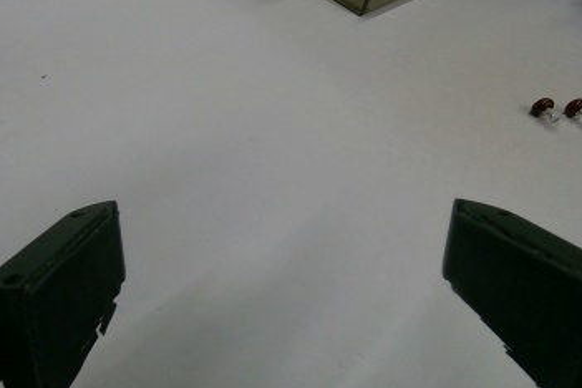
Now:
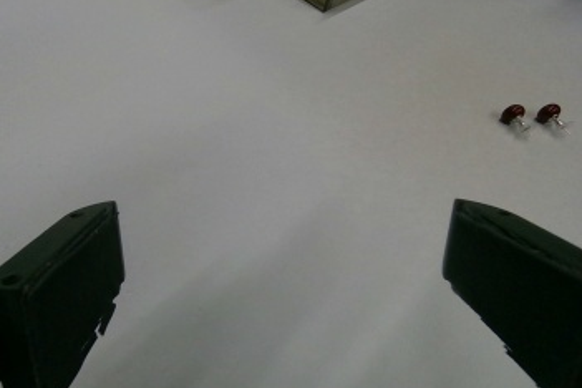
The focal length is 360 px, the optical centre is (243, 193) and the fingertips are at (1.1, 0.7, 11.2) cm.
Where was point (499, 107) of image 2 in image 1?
[529, 101]
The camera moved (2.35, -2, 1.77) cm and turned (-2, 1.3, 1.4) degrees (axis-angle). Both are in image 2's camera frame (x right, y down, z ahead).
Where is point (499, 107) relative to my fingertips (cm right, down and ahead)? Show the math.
In image 1: (529, 101)
Lens distortion: small
With the camera's turn undone = (529, 101) rotated by (2, -1.3, -1.4) degrees = (516, 82)
Shift in y = 82 − 107 = -25 px
Pixels from centre = 82 − 193 = -111 px
Depth = (focal length × move down − pixels from centre × move ahead) / shift = (360 × (-2) − (-111) × 1.77) / (-25) = (-720 − (-196.47)) / (-25) = -523.53 / (-25) = 20.9 cm
Right of the camera ≈ 15.0 cm
Down from the camera ≈ -5.0 cm
From the fingertips = (right, down, depth) − fingertips = (15.0, -5.0, 20.9) − (1.1, 0.7, 11.2) = (13.9, -5.7, 9.7) cm
Between the fingers? no
